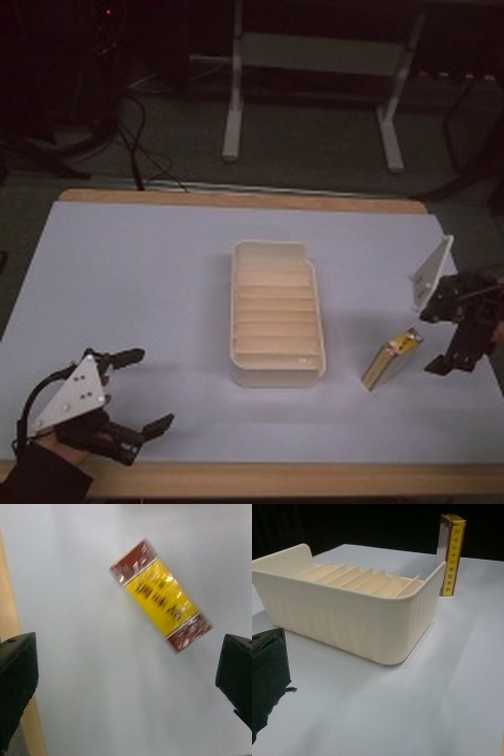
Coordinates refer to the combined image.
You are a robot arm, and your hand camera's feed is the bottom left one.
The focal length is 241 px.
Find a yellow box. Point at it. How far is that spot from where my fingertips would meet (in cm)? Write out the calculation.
Where the fingertips would meet: pixel (122, 650), depth ≈ 11.2 cm
Yellow box: pixel (160, 596), depth ≈ 12.5 cm
Ahead = object depth − fingertip depth = 12.5 − 11.2 = 1.3 cm
Right of the fingertips ≈ 2.1 cm
Down from the fingertips ≈ -2.7 cm
Distance = √(ahead² + right² + down²) = √(1.3² + 2.1² + (-2.7)²) = 3.7 cm
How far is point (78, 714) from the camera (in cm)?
27.5
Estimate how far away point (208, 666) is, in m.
0.258
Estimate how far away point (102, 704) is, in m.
0.272
